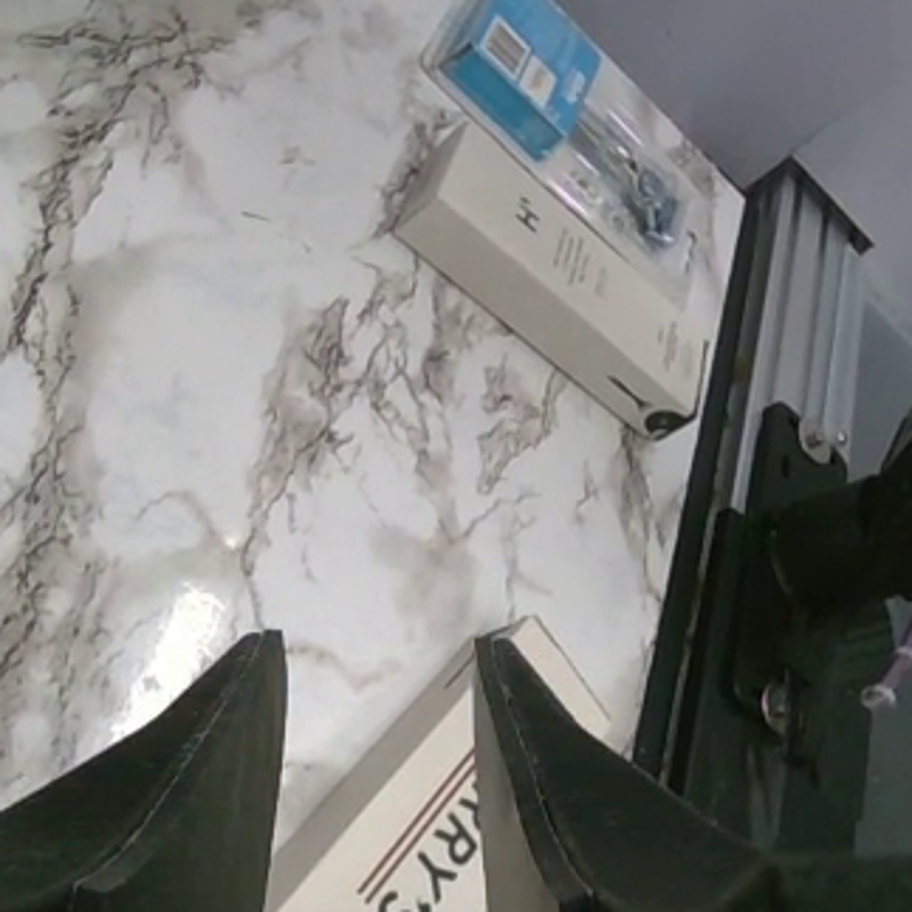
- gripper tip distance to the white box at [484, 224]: 36.6 cm
